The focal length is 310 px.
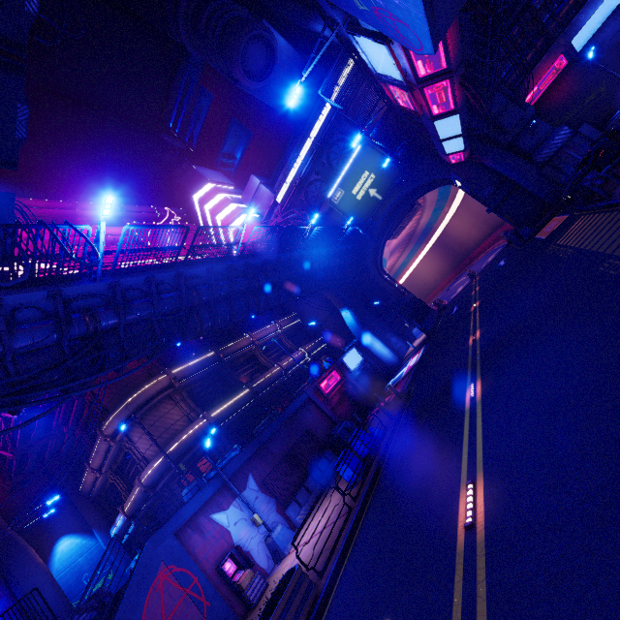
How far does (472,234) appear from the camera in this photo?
50094 millimetres

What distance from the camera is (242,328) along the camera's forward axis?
34.8 metres

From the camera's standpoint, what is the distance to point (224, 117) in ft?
169

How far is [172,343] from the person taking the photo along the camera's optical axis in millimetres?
13695

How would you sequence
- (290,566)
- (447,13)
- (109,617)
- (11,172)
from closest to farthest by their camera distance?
(447,13), (290,566), (109,617), (11,172)

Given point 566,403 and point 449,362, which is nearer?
point 566,403

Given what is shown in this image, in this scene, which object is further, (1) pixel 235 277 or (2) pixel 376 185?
(2) pixel 376 185

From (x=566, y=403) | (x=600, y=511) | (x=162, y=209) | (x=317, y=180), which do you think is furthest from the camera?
(x=162, y=209)

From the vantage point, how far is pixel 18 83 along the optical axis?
37.2 ft

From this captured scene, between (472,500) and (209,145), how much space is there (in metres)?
61.5

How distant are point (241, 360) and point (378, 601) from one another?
25874 mm

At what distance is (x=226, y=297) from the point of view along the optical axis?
60.7 ft

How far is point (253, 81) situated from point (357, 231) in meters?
21.1

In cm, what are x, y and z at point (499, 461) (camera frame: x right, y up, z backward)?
(404, -324, -662)

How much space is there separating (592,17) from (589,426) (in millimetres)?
35715

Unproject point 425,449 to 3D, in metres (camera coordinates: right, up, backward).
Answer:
(3.86, -4.64, -10.34)

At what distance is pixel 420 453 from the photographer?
34.0 feet

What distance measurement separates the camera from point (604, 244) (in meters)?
11.0

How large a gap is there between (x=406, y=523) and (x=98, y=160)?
69809mm

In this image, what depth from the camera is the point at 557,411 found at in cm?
629

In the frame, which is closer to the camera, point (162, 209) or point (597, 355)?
point (597, 355)

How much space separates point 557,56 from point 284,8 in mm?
35672

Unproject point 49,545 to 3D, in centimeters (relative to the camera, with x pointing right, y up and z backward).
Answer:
(-2015, -1827, -2402)
